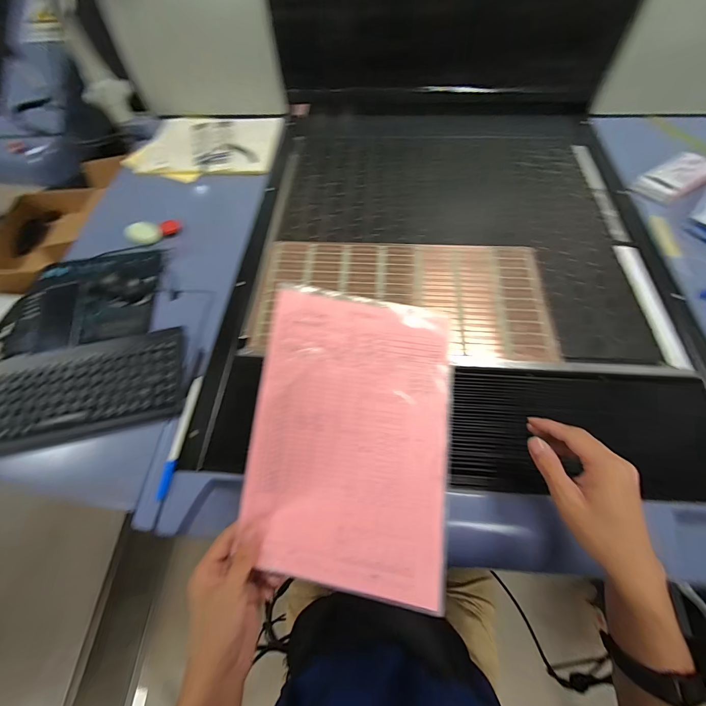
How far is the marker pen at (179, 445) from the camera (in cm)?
45.9
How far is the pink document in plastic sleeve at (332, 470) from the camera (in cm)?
34.2
